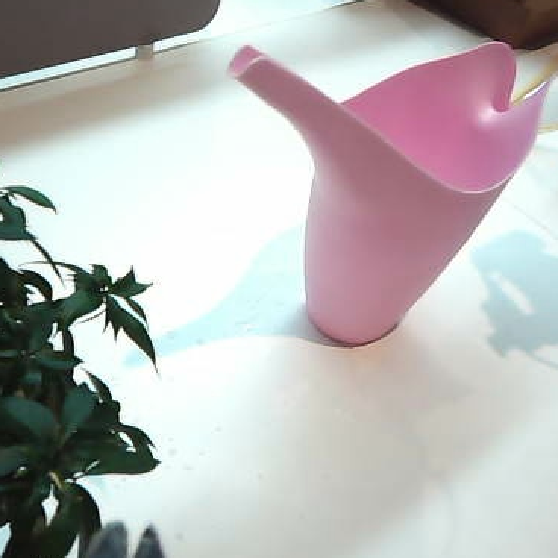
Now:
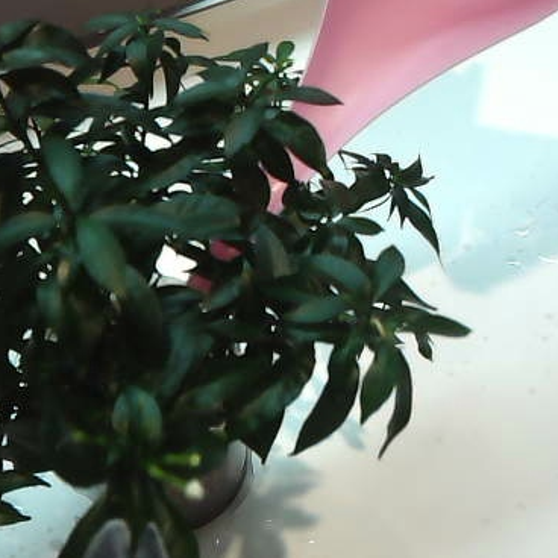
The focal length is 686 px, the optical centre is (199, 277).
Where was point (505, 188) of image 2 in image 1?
[234, 283]
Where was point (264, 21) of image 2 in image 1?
[8, 117]
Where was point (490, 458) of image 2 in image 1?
[227, 548]
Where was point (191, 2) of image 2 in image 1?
out of view
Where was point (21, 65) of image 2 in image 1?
out of view
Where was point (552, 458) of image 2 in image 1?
[281, 540]
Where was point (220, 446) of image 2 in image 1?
out of view
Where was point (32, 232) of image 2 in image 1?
out of view
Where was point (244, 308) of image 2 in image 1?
out of view
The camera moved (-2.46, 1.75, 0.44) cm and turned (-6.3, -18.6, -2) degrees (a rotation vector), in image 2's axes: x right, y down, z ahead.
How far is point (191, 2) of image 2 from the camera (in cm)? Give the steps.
In image 1: out of view, so can't triangulate
Depth ≈ 73.7 cm
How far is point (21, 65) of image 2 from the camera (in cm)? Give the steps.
In image 1: out of view, so can't triangulate
Depth ≈ 19.4 cm
